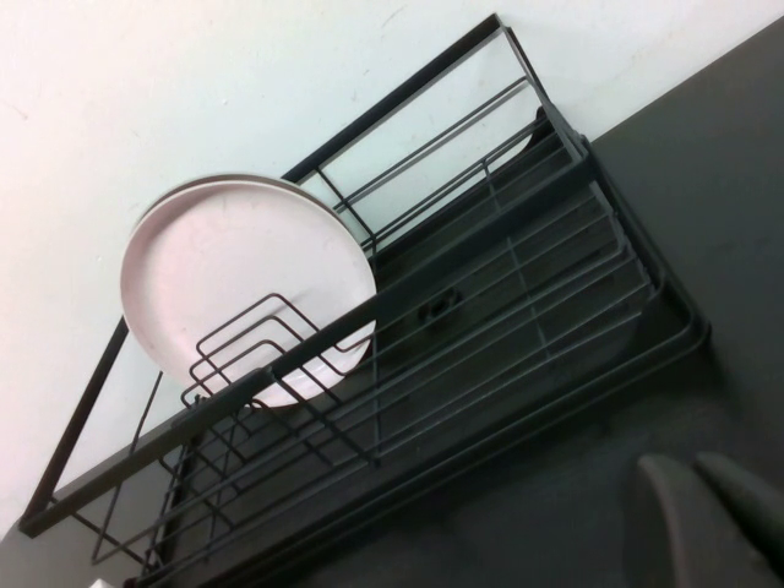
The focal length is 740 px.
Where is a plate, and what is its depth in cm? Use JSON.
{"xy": [227, 245], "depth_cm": 55.7}
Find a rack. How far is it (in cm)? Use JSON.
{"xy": [527, 300], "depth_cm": 51.0}
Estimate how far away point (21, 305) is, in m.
0.736
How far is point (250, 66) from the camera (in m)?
0.631
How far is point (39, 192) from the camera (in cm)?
67.4
